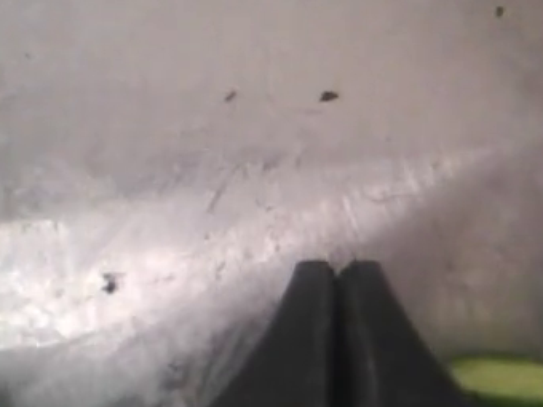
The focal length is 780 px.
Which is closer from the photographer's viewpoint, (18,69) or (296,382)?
(296,382)

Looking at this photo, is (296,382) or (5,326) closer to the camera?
(296,382)

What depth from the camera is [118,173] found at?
5.10 inches

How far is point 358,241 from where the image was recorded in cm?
13.0

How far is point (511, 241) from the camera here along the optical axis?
131mm

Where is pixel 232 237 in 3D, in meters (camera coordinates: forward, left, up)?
(0.130, 0.006, -0.005)

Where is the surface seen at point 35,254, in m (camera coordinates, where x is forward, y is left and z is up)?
(0.129, 0.037, -0.008)

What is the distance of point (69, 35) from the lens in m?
0.130

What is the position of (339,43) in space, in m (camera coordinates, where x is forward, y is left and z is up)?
(0.131, -0.011, 0.027)

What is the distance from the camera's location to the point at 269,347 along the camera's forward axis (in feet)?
0.306

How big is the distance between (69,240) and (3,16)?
0.038 metres

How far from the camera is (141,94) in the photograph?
13.0 cm

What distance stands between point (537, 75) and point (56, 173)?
0.082 meters

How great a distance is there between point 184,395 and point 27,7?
0.067m

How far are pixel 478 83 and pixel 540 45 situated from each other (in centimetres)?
1.3

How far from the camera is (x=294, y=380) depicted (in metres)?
0.086

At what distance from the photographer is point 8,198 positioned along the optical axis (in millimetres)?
129

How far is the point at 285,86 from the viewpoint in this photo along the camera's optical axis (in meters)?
0.130

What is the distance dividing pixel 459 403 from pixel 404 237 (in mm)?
51

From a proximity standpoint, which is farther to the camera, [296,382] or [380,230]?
[380,230]
